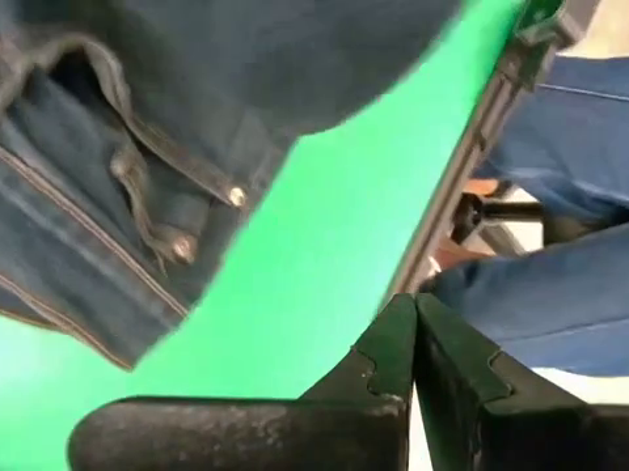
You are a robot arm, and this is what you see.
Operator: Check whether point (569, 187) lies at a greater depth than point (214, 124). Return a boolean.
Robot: True
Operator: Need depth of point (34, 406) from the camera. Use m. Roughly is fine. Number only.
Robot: 0.25
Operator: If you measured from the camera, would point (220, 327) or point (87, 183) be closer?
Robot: point (87, 183)
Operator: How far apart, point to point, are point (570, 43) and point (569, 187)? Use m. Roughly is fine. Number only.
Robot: 0.28
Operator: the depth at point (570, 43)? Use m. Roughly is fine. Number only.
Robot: 0.27
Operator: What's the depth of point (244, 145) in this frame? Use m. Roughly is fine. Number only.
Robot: 0.23
